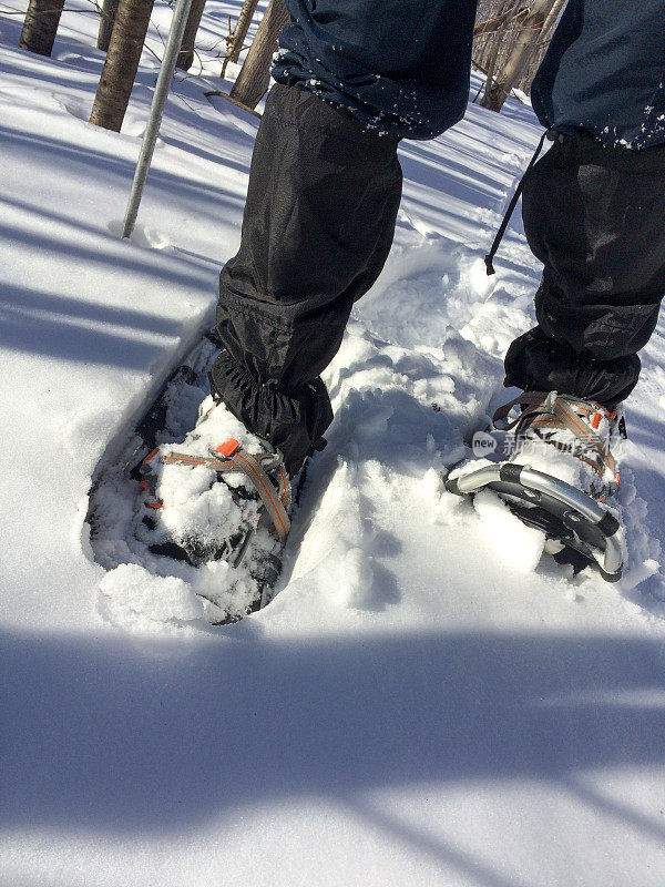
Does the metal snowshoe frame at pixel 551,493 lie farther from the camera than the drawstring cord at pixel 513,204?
Nope.
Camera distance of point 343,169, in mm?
Approximately 706 mm.
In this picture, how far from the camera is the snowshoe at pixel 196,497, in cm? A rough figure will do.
Approximately 78 cm.
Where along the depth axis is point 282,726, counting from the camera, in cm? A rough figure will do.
Approximately 59 cm.
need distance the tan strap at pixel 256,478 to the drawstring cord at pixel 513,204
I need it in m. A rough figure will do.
Approximately 0.50 m.
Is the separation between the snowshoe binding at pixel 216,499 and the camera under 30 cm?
Nope.
